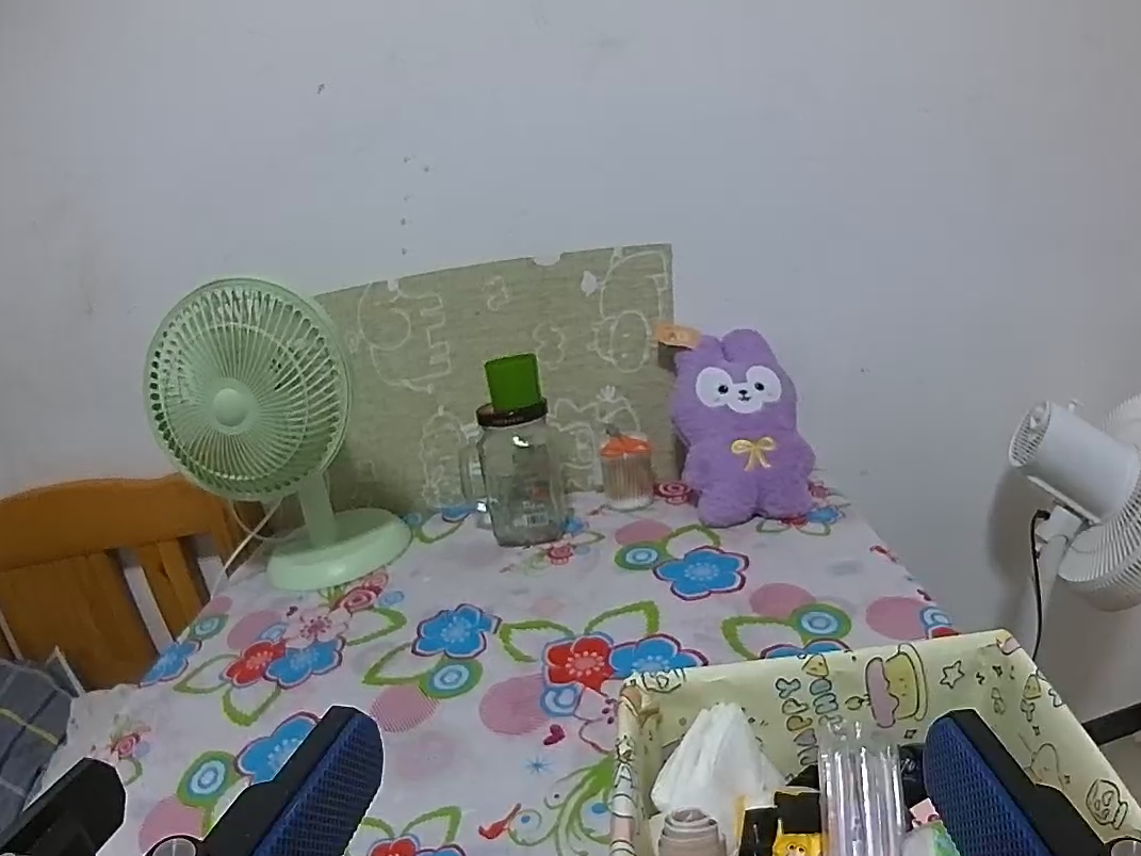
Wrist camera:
> Which side of the purple plush toy located at column 736, row 400, right or left from the camera's view, can a gripper come in from sideways with no risk of bumping the white fan located at column 1133, row 486? Format: JSON
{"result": "left"}
> Pushing the pale green desk fan located at column 244, row 361 from its right side in the image, would it travel toward the edge or the middle of the photo? Format: JSON
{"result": "the edge"}
> After a 90-degree clockwise rotation of the image, is the pale green desk fan located at column 244, row 361 positioned below or above the white fan located at column 1133, row 486? Format: JSON
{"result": "above"}
